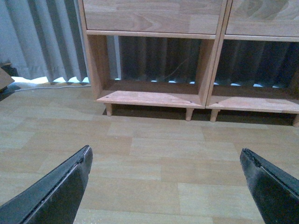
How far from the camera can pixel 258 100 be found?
41.88 inches

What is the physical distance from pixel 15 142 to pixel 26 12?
2.638ft

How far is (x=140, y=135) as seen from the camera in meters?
0.97

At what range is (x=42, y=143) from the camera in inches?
35.69

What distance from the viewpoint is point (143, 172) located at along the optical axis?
771mm

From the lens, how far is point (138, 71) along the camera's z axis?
1277 millimetres

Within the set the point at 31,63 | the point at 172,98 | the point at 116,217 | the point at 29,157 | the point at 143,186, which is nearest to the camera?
the point at 116,217

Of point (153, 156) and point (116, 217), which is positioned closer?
point (116, 217)

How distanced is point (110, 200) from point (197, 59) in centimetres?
96.0

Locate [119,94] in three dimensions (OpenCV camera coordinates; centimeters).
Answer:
(-17.3, -11.6, 109.6)

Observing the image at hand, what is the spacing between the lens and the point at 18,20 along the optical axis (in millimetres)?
1186

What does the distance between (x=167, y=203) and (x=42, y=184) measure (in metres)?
0.66

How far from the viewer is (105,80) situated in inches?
45.46

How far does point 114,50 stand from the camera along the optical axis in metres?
1.20

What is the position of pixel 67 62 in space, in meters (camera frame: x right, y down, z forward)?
(-0.595, -0.381, 1.349)

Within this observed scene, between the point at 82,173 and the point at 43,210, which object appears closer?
the point at 43,210

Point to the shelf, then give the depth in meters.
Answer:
[154, 97], 1.079 meters

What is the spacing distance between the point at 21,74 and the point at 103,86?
0.74m
